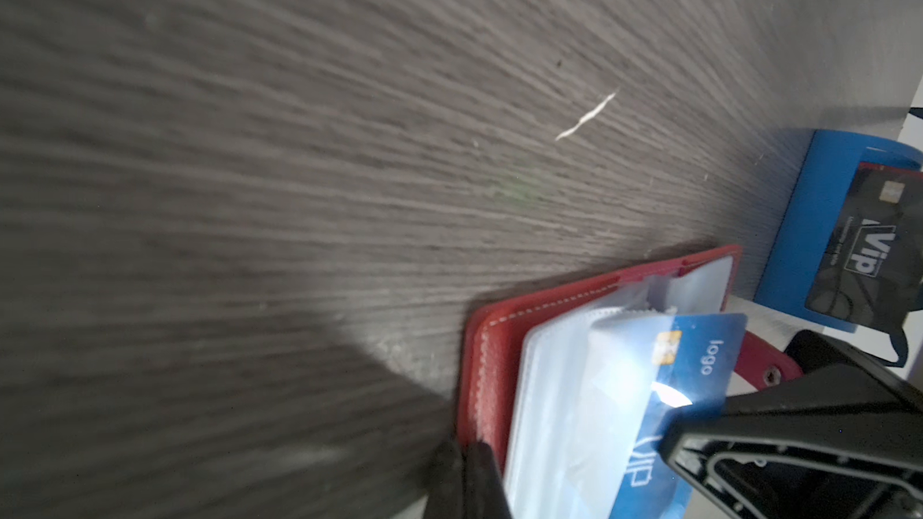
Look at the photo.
Comparing the blue stand at (807, 226) with the blue card at (691, 334), which one lies farther from the fingertips of the gripper?
=> The blue stand
the move from the dark card at (866, 251) to the blue card at (691, 334) in camera left/right, up/down, forward/back?
=> Left by 0.16 meters, down by 0.02 meters, back by 0.10 meters
